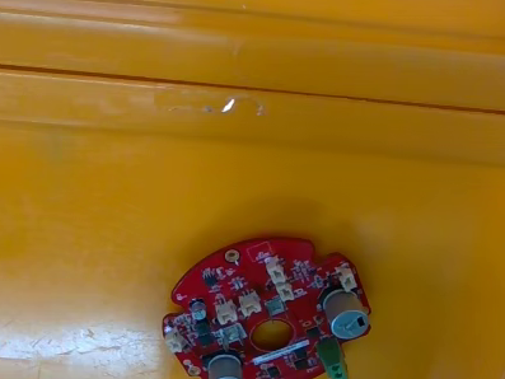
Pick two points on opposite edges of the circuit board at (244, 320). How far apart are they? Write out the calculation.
Physical span ≈ 8.9 cm
Endpoints: (170, 346), (360, 282)
Span in the image = √((360 - 170)² + (346 - 282)²) = 200 px
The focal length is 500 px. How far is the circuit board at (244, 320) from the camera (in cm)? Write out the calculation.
Depth = focal length · physical span / span in the image = 500 · 8.9 / 200 = 22.2 cm
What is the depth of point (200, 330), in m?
0.226
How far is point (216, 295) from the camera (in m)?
0.218
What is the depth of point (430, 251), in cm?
22.3
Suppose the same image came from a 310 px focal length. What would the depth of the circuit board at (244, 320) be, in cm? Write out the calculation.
Depth = focal length · physical span / span in the image = 310 · 8.9 / 200 = 13.8 cm
